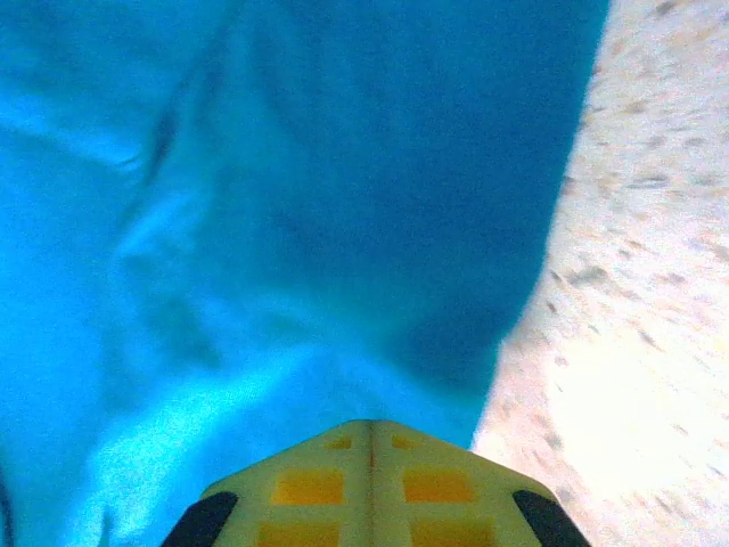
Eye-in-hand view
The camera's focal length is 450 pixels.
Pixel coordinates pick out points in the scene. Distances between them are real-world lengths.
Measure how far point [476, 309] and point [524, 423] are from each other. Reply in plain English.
It comes to 3.4 cm.
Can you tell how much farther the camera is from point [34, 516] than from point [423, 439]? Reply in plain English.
It's 6.6 cm farther away.
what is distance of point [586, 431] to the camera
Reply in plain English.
I'd say 11.0 cm.
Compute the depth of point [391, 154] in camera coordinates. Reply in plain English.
It's 9.6 cm away.
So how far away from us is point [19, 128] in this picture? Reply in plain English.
About 11.0 cm from the camera.
